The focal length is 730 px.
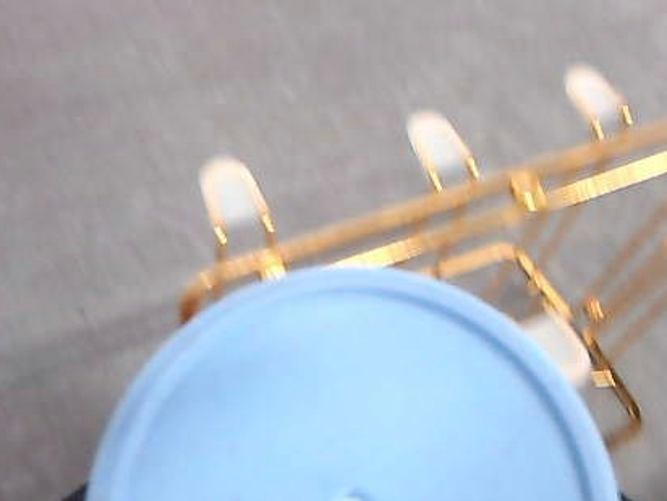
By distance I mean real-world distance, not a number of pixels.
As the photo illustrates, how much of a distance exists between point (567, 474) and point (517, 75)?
1.674 feet

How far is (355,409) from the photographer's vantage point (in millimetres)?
82

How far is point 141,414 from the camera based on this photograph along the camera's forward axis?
7.9 centimetres

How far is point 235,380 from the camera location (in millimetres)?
82

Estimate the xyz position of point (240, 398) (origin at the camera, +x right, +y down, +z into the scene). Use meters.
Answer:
(-0.010, 0.017, 0.081)

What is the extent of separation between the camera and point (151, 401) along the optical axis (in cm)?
8.0

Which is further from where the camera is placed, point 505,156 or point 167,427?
point 505,156

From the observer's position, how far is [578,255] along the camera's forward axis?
18.14 inches

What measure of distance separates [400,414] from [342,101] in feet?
1.477

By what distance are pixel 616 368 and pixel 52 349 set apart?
308mm

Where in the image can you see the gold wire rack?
(514, 201)

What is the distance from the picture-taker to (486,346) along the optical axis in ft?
0.284

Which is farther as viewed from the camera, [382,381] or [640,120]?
[640,120]

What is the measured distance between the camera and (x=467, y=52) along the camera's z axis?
0.562 metres

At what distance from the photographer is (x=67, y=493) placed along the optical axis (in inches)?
13.27

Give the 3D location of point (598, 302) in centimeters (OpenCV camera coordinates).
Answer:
(15.9, 3.1, 44.2)

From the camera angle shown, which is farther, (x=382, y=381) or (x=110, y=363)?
(x=110, y=363)

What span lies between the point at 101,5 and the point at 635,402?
0.443 m
